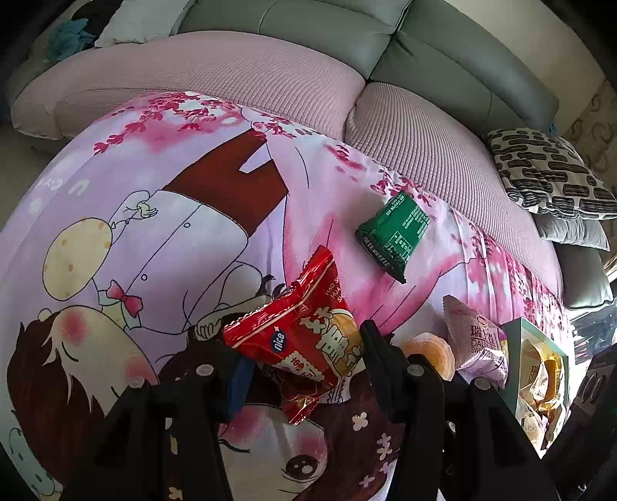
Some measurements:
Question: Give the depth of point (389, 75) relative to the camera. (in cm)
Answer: Roughly 55.6 cm.

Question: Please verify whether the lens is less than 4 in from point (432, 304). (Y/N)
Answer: N.

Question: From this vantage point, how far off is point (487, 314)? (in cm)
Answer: It's about 20.3 cm away.

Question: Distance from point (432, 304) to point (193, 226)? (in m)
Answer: 0.198 m

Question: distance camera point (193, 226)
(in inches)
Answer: It's about 5.5 in away.

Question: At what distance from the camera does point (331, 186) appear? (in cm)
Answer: It's 20.0 cm away.

